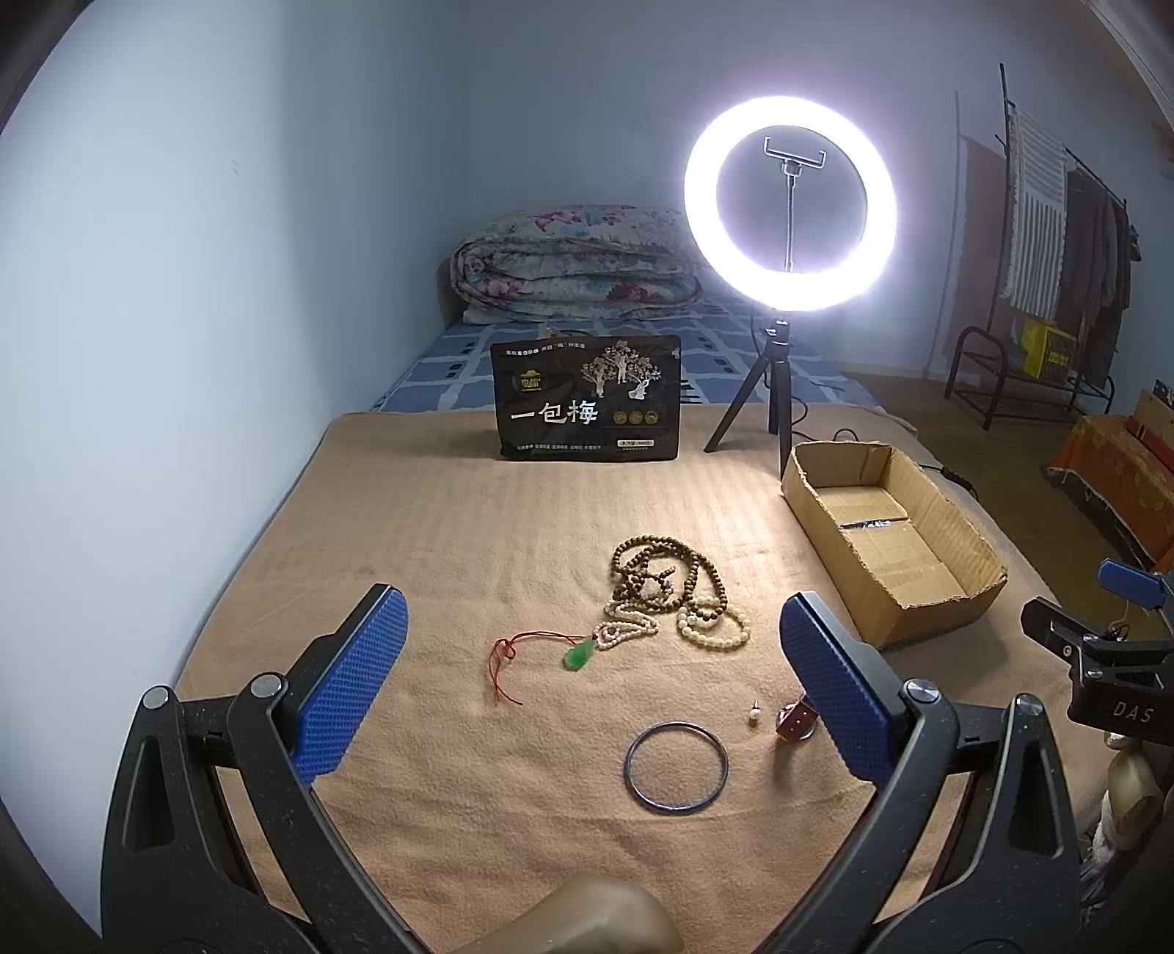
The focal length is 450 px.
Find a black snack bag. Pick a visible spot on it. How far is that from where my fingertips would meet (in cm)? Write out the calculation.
Where the fingertips would meet: at (587, 580), depth ~ 13.1 cm
Black snack bag: at (572, 398), depth ~ 57.2 cm
Forward = object depth - fingertip depth = 57.2 - 13.1 = 44.1 cm
Right of the fingertips ~ -2.0 cm
Down from the fingertips ~ -11.6 cm
Distance = sqrt(forward**2 + right**2 + down**2) = sqrt(44.1**2 + (-2.0)**2 + (-11.6)**2) = 45.6 cm
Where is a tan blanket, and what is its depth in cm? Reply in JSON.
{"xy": [467, 800], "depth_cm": 23.3}
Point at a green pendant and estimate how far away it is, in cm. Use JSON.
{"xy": [577, 657], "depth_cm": 33.6}
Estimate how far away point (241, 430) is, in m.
0.42
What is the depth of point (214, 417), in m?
0.37
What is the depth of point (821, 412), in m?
0.72
